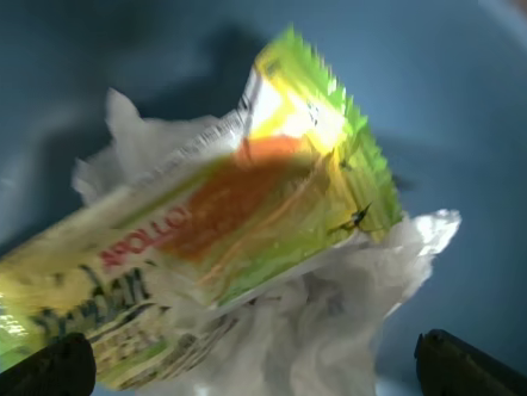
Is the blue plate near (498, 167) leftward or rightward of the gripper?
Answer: right
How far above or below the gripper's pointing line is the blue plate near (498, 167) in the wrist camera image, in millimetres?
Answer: 42 up
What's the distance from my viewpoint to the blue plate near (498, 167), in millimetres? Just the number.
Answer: 91
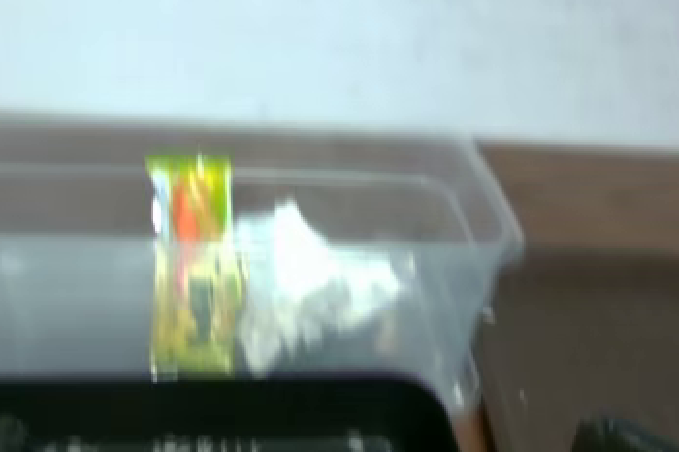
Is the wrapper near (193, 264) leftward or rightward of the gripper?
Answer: left
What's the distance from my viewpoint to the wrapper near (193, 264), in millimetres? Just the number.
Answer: 276
